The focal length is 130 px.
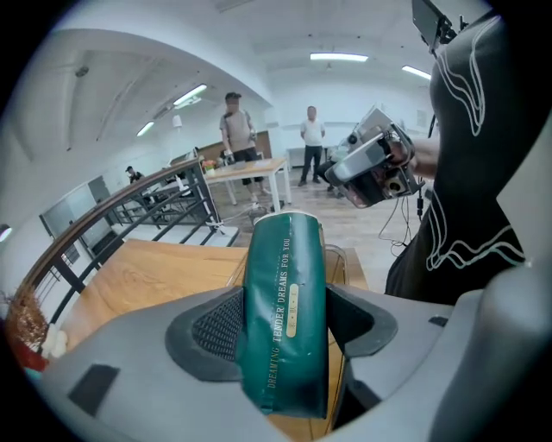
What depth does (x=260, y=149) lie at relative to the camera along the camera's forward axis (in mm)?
4412

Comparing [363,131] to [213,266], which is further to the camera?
[213,266]

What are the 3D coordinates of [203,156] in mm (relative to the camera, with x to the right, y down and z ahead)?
(-3454, -2883, 4986)

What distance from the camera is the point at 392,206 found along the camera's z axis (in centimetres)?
187.2

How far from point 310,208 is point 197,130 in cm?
572.4

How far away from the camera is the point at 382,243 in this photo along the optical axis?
1.288m

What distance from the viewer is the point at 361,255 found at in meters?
1.212

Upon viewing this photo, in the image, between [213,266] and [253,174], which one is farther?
[253,174]

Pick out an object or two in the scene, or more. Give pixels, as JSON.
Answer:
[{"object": "clear holder", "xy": [345, 264]}, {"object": "dark green tissue pack", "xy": [284, 319]}]

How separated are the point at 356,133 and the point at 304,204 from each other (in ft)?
6.927

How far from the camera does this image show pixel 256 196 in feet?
9.029

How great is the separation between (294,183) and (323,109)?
2720 mm

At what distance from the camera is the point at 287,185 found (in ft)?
7.084

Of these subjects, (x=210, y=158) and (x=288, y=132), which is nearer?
(x=288, y=132)

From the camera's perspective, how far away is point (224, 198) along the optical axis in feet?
9.779

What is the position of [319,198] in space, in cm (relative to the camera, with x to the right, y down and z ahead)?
(72.4, -41.9, 239.7)

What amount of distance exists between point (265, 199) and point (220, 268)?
7.720 feet

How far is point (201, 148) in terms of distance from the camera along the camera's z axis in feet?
15.321
